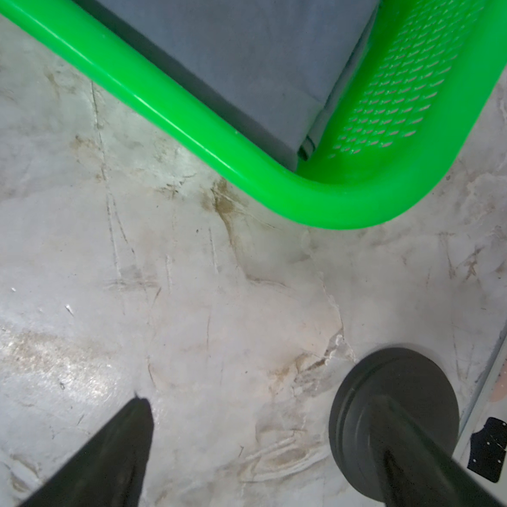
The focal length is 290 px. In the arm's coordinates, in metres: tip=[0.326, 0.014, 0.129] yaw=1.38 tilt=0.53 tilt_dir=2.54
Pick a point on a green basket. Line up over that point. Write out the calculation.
Green basket: pixel (445, 36)
Spot straight below the gripper: (227, 325)
Error right in the picture ≈ 0.111 m
Error up in the picture ≈ 0.163 m
Picture right, in the arm's axes = (cos(yaw), sin(yaw)) = (cos(1.38), sin(1.38)) = (0.190, 0.982)
Picture up, in the arm's axes = (-sin(yaw), cos(yaw)) = (-0.982, 0.190)
Move = error right × picture right + error up × picture up = 0.111 × (0.190, 0.982) + 0.163 × (-0.982, 0.190) = (-0.139, 0.140) m
New position = tip + move = (0.326, 0.014) + (-0.139, 0.140) = (0.187, 0.154) m
Length of the move = √((-0.139)² + 0.140²) = 0.197 m
Lined up to begin with (within 0.02 m)? 0.197 ≥ 0.02, so no
